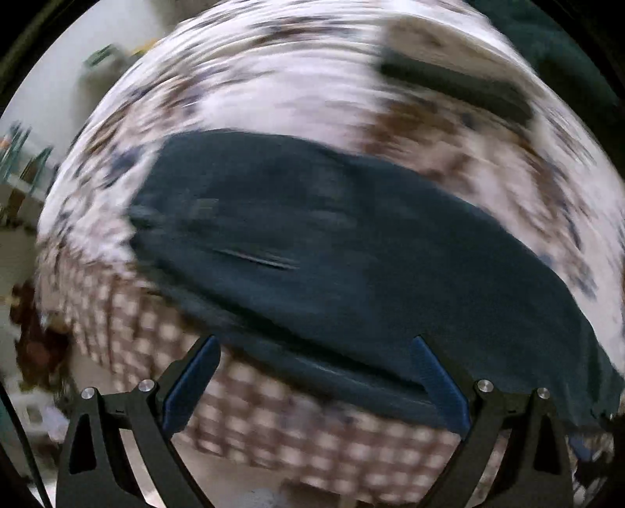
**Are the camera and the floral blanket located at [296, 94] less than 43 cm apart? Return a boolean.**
true

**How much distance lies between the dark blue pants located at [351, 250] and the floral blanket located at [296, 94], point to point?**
24 cm

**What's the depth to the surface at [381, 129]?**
25 cm

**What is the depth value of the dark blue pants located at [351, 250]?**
20 cm

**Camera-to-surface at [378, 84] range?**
26 cm

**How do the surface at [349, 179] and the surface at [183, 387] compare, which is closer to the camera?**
the surface at [183, 387]

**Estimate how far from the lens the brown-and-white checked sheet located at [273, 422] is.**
19 cm

